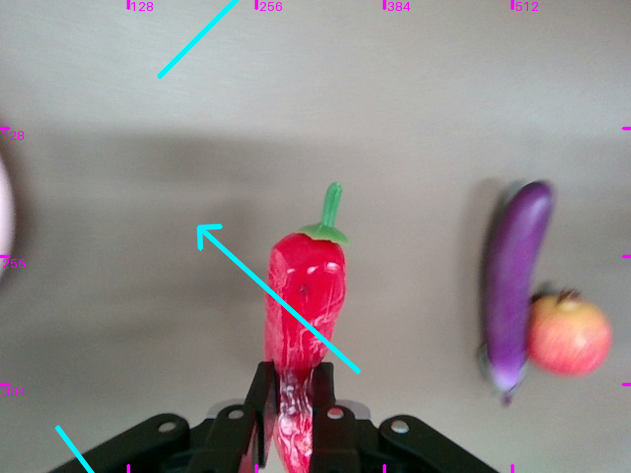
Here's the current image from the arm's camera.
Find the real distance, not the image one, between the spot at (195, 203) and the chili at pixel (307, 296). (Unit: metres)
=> About 0.161 m
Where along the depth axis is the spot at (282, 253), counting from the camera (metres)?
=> About 0.140 m
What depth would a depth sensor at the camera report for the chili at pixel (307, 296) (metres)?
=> About 0.138 m
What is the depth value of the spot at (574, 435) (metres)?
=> About 0.518 m
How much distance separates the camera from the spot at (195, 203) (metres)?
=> About 0.268 m
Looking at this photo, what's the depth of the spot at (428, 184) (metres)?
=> About 0.321 m
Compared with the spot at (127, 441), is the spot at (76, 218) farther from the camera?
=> Yes
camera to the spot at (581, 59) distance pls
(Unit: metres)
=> About 0.328 m
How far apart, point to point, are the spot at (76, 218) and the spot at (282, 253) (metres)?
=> About 0.181 m
